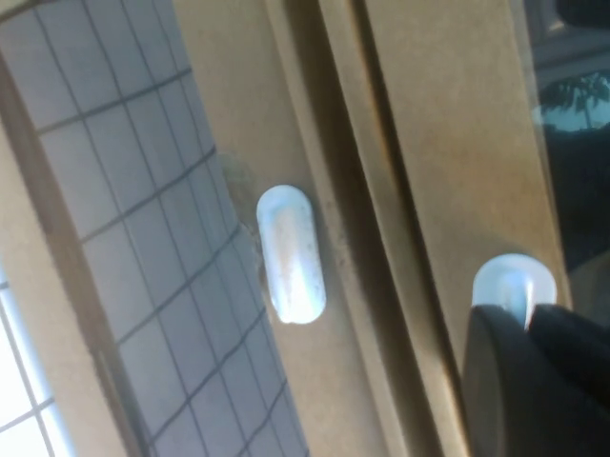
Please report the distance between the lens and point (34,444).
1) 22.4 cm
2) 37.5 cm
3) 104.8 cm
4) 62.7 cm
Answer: 1
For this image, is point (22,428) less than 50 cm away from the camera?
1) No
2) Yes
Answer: 2
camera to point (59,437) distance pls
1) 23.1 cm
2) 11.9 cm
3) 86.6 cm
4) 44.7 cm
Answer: 1
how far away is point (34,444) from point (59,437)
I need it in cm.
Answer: 1.0 cm
